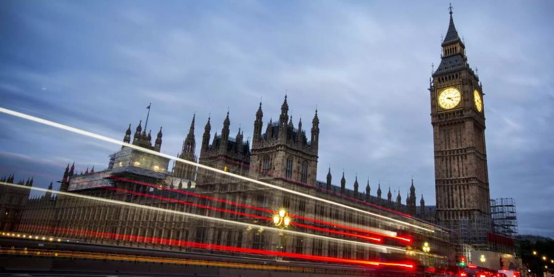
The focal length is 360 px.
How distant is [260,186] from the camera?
56.8 meters

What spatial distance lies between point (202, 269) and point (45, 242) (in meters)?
9.82

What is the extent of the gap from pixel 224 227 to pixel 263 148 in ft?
47.5

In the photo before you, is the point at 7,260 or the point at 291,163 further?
the point at 291,163

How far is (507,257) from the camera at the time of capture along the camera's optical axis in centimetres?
7600

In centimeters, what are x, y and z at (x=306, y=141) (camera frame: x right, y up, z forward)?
(524, -50, 6419)

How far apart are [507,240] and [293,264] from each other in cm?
6816

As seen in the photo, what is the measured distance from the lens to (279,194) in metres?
54.3

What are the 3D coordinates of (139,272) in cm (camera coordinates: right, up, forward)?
(-838, -816, 2184)

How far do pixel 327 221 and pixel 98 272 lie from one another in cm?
4327

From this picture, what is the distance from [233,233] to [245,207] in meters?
4.92

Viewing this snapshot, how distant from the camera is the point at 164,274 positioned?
22656 mm

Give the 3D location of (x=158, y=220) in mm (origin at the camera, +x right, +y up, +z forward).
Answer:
(-25640, -17781, 77562)

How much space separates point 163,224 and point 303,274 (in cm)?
5526

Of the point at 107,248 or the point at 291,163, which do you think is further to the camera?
the point at 291,163

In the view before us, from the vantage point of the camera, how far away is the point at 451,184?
79.6 m

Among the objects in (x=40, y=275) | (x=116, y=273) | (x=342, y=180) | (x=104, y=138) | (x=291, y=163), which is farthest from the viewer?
(x=342, y=180)

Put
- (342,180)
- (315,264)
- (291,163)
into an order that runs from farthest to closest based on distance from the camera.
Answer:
(342,180) → (291,163) → (315,264)

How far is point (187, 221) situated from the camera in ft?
222

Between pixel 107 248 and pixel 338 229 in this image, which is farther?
pixel 338 229

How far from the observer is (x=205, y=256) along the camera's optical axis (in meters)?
29.6

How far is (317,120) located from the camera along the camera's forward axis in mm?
63094

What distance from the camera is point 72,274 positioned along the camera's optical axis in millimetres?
17828
